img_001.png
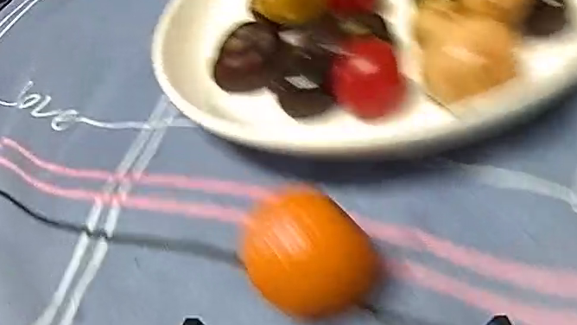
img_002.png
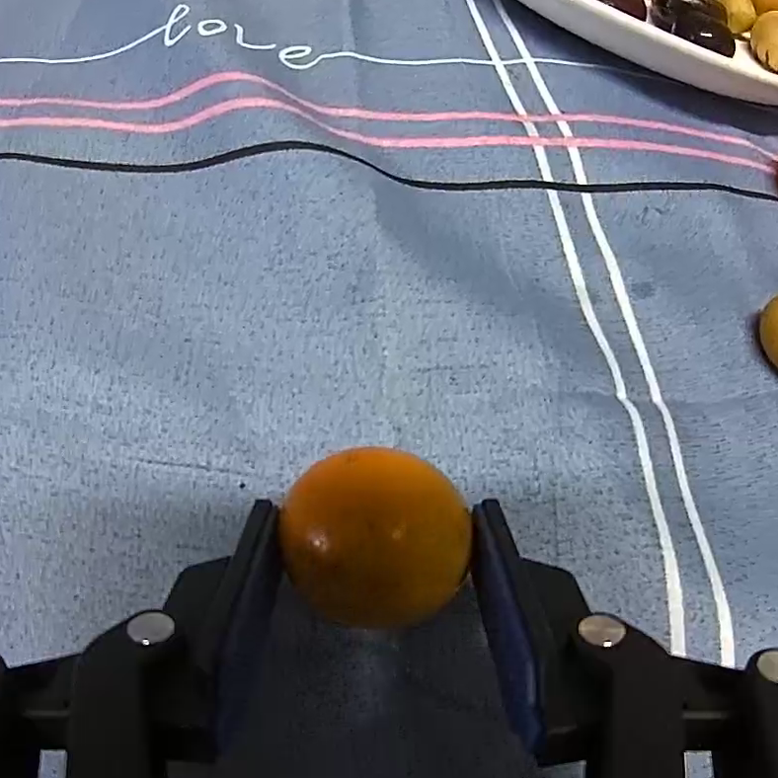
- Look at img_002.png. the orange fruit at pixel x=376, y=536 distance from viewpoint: 10.2 cm
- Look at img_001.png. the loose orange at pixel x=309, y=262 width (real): 4.8 cm
